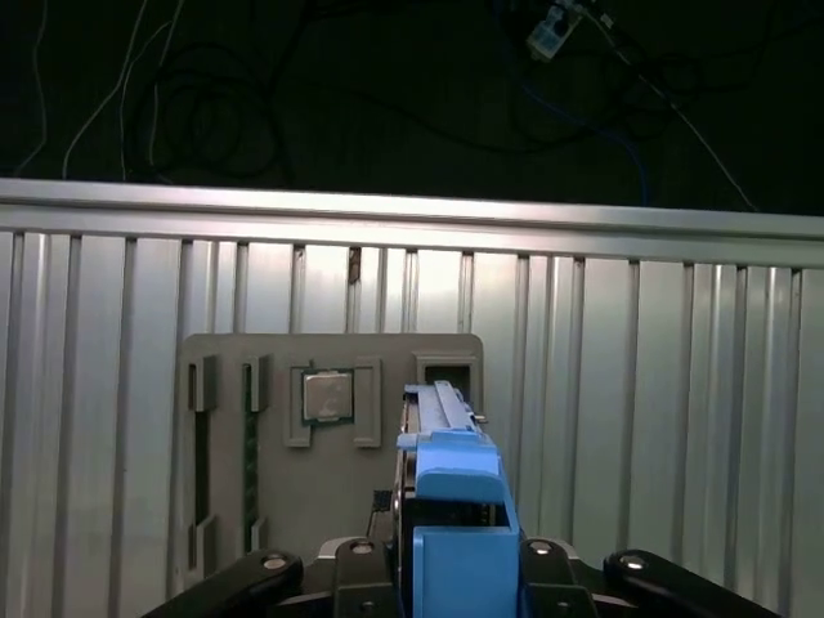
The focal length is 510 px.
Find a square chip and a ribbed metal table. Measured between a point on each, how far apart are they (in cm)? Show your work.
Square chip: pixel (326, 397), depth ≈ 34.4 cm
Ribbed metal table: pixel (644, 386), depth ≈ 36.5 cm
Gap across the image ≈ 22.5 cm
Depth gap = 36.5 − 34.4 = 2.1 cm
Straight-line distance = √(gap across the image² + depth gap²) = √(22.5² + 2.1²) = 22.6 cm
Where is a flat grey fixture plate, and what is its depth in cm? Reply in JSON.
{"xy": [256, 355], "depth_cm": 33.4}
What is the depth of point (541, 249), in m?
0.364
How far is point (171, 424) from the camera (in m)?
0.359
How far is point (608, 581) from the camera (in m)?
0.104
